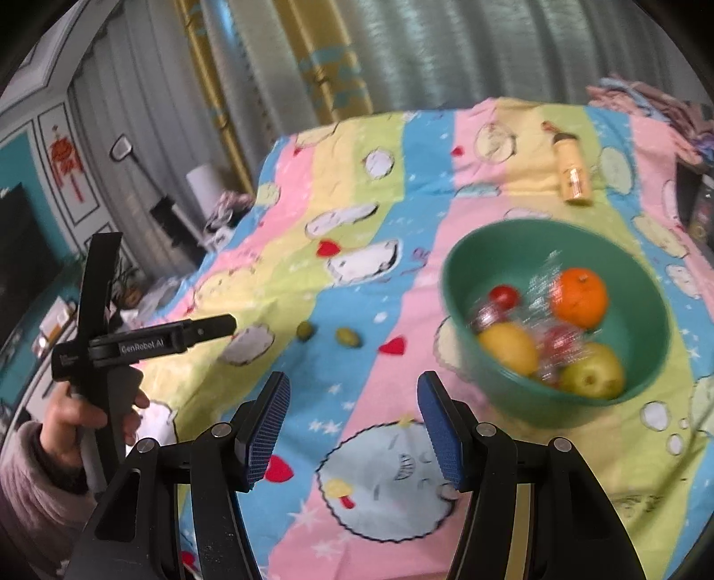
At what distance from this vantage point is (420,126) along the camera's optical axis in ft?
1.74

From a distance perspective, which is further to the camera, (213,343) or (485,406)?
(213,343)

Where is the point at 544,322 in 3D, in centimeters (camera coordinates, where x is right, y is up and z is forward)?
(15.0, -1.3, 18.0)

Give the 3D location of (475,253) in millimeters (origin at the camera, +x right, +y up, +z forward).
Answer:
(116, 50, 242)

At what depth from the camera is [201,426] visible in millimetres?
243

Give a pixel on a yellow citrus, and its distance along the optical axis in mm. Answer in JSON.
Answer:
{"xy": [509, 348], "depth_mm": 172}

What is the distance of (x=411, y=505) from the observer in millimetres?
144

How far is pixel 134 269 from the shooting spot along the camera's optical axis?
6.206ft

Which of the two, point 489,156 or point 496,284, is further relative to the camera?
point 489,156

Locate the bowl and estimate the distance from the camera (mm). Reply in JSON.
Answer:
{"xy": [558, 402], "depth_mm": 111}

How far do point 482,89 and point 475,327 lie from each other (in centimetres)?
96.8

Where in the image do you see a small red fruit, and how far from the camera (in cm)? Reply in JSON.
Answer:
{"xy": [504, 297], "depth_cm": 23.9}

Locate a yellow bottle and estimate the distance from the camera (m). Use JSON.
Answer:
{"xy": [572, 176], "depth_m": 0.350}

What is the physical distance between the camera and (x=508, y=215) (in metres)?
0.39

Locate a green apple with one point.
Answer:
(591, 373)

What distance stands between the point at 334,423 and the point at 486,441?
0.579 feet

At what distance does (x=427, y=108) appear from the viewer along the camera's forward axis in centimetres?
80.1

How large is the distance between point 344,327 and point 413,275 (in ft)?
0.38

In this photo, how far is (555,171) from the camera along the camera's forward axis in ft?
1.34

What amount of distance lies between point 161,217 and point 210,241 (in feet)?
2.35

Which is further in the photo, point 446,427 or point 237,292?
point 237,292

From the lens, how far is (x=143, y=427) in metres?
0.26
